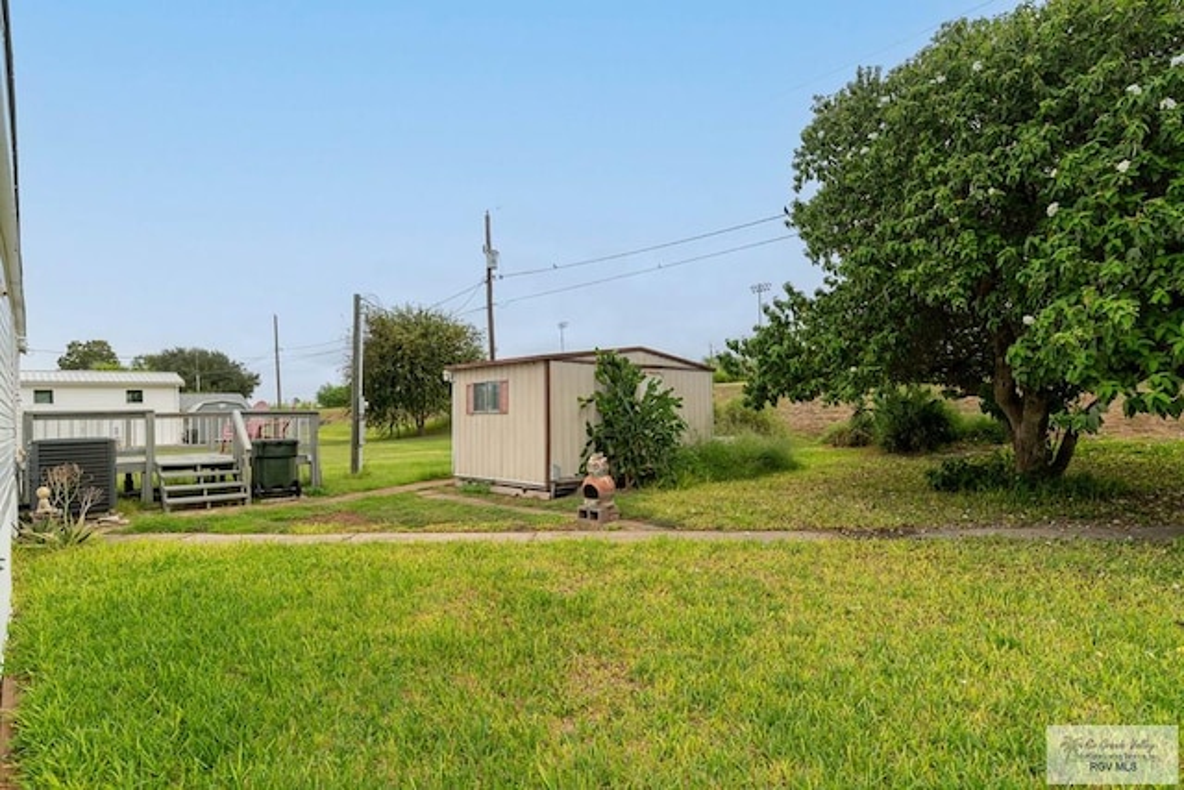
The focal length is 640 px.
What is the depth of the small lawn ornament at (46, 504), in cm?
645.7
